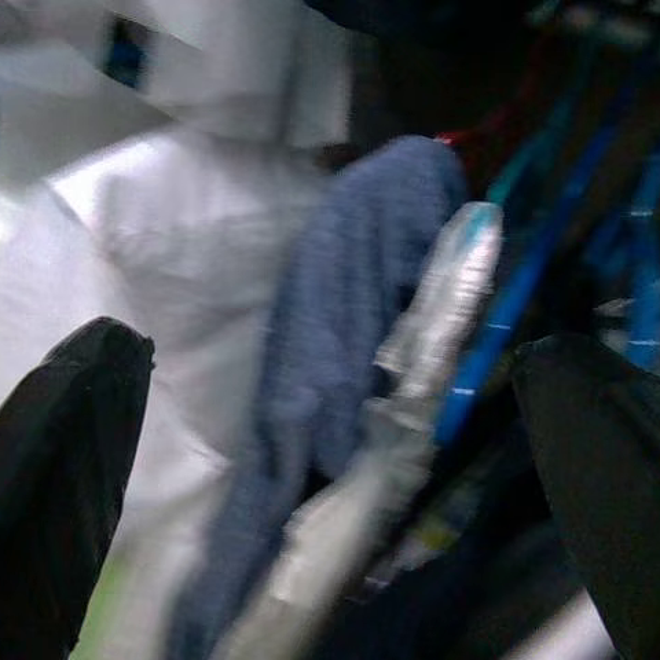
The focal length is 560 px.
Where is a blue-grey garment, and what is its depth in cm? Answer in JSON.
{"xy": [345, 304], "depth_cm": 21.5}
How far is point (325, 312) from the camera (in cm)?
21.3
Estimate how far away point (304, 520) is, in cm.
26.8
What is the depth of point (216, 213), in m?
0.290
